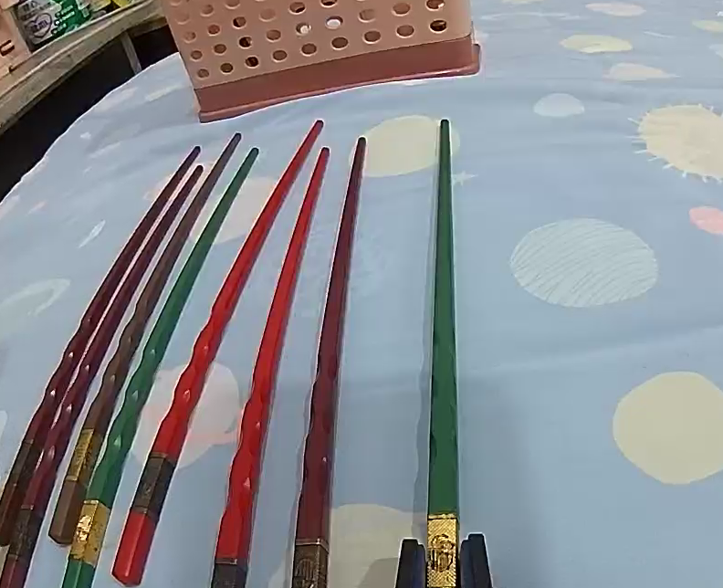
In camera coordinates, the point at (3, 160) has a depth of 577 millimetres.
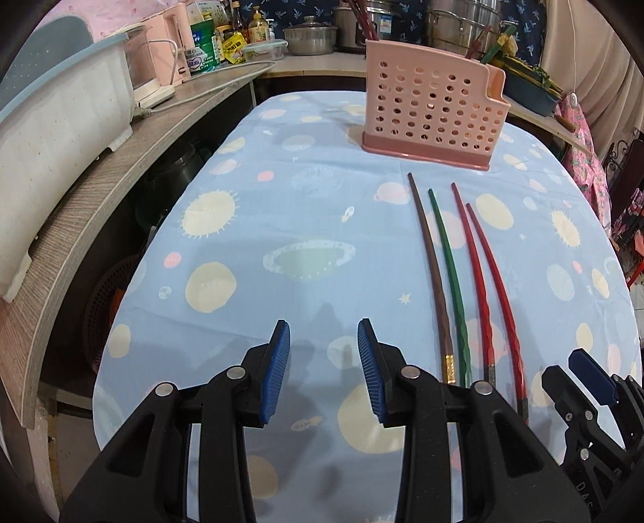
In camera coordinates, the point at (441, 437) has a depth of 47 millimetres.
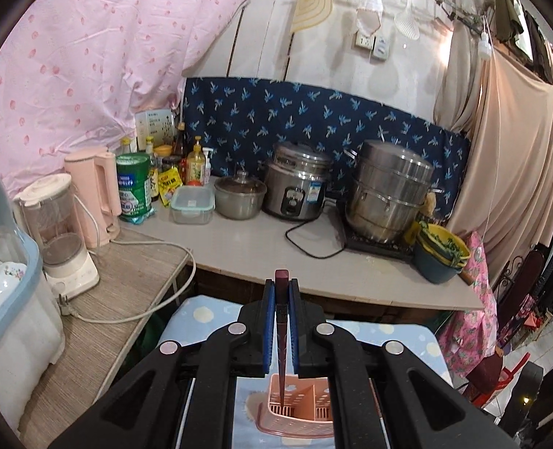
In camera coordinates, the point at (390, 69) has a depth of 803 millimetres.
